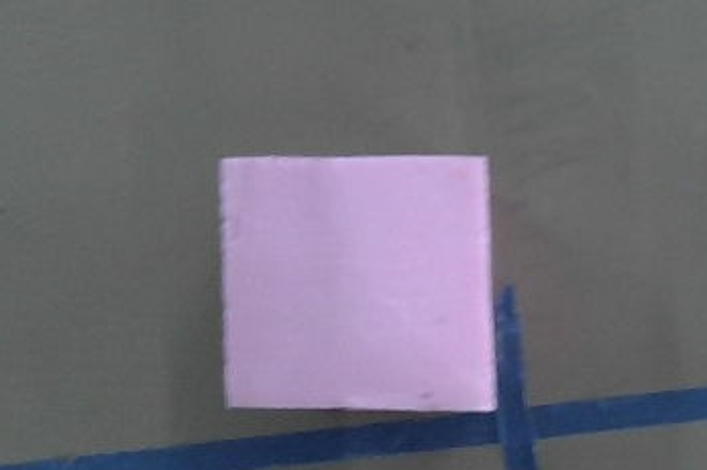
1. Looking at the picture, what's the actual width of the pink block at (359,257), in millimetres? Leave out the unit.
62
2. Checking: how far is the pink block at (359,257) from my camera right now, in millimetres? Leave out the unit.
219
